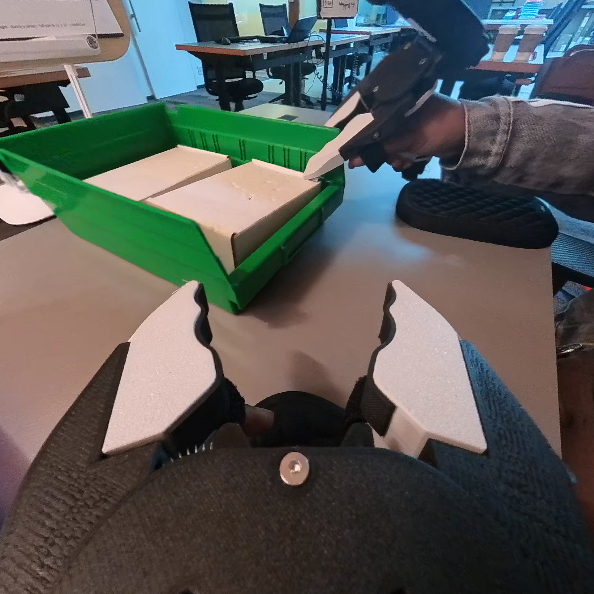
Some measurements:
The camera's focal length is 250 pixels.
From where this photo was taken, how far away is the spot at [207, 103]?
Answer:
153.4 in
Depth estimate for the spot at [217, 36], please.
Answer:
98.5 in
What's the distance between the spot at [217, 36] and the spot at [117, 224]?
Answer:
137.5 in
How far is it from the spot at [440, 201] over to the spot at [207, 103]?
Answer:
191.8 in
I'm trying to tell which is farther from the camera, the spot at [488, 49] or the spot at [440, 201].
Answer:
The spot at [440, 201]
Which is further into the scene, the spot at [541, 28] or the spot at [208, 233]?
Answer:
The spot at [541, 28]
Less than 5 in from the camera: is that where the spot at [117, 224] is? Yes or no?
Answer:
No
